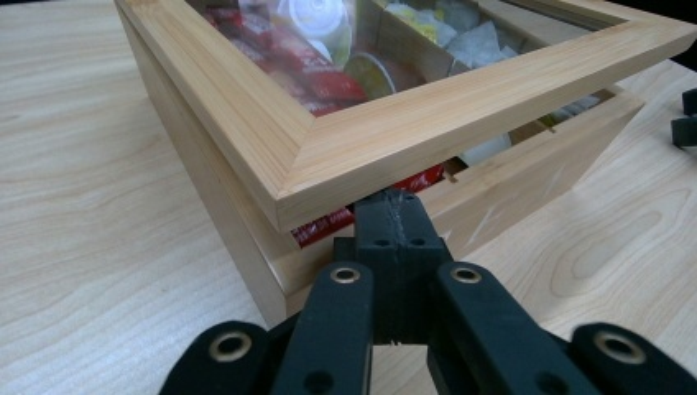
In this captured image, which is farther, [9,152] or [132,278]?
[9,152]

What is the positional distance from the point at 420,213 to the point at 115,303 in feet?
0.517

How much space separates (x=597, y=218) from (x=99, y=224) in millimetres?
311

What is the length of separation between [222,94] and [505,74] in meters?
0.098

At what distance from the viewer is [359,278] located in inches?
2.80

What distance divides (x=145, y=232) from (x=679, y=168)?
1.298ft

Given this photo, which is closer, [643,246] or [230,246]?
[230,246]

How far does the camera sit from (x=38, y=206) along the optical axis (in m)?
0.197

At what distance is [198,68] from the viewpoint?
11.1 cm

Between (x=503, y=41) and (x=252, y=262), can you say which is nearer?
(x=252, y=262)

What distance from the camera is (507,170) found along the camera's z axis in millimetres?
151

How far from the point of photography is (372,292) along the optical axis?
0.067 m

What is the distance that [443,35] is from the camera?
0.814ft

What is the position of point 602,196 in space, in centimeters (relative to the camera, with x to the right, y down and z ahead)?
(18.4, -0.1, 25.7)

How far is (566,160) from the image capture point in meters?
0.189

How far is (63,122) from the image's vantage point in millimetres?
241

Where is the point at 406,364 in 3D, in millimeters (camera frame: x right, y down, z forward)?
(27, 78, 167)
